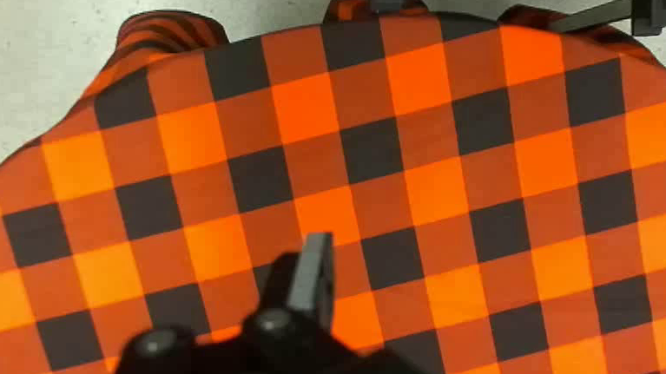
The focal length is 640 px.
Q1. Camera-to-spot at pixel x=230, y=75 range?
A1. Roughly 44.5 centimeters from the viewpoint.

Q2. Roughly how far is the spot at pixel x=267, y=317 from the spot at pixel x=282, y=163 in the actual scene?
A2. Estimated: 34.2 centimeters.

Q3. Could you estimate how far the spot at pixel x=282, y=163 is from the camera?
A3. Roughly 45.5 centimeters.

Q4. How far is the spot at pixel x=405, y=179 from me, looking through this camera?
A4. Depth: 45.3 centimeters.

